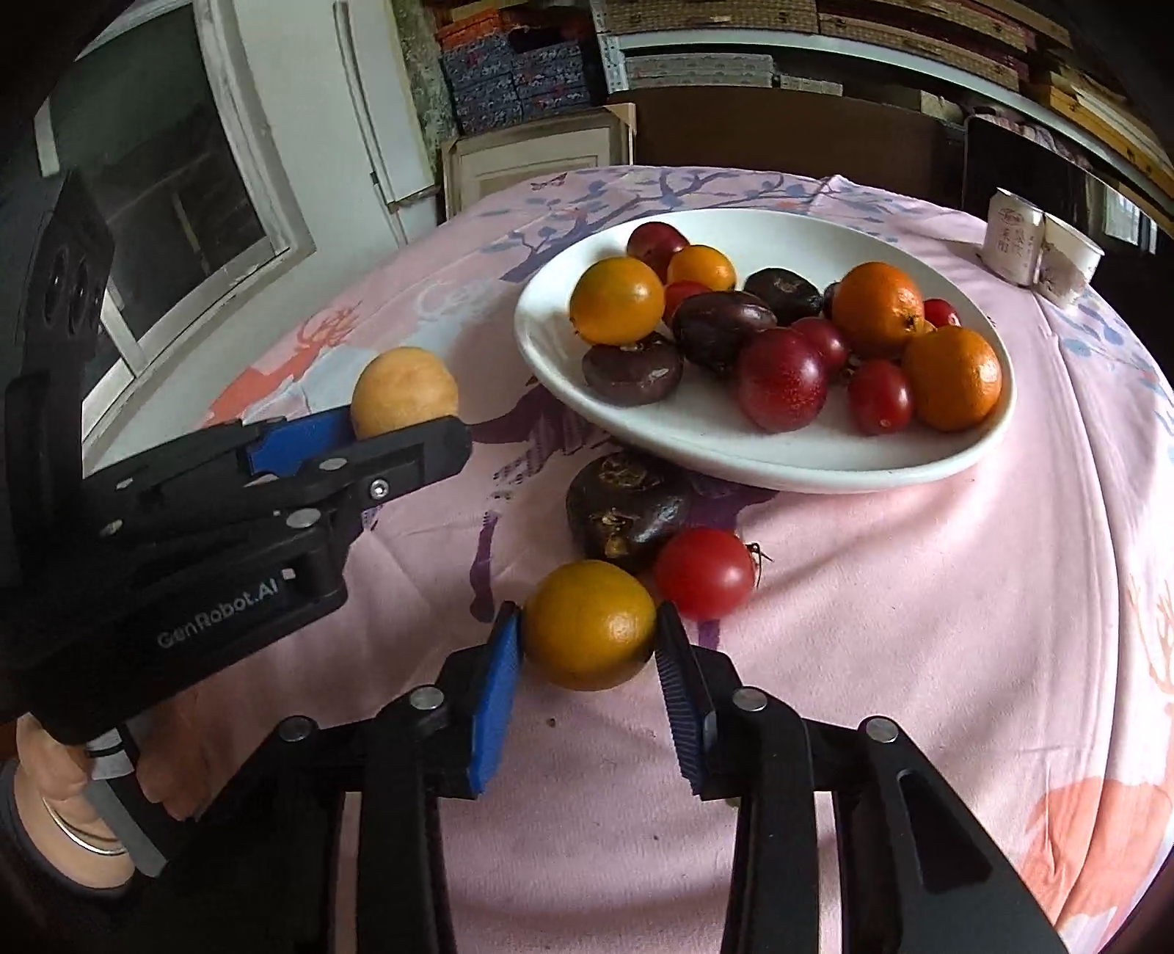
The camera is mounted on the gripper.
Shifting the dark wrinkled fruit at pixel (624, 509) onto where the small orange at pixel (588, 624) is means going, along the camera's axes, 1.1 cm to the left, 2.7 cm down and 3.4 cm back.
For the small orange at pixel (588, 624) to end up where the red tomato at pixel (704, 573) is, the camera-frame move is 3.2 cm to the right, 1.0 cm up and 1.5 cm forward.
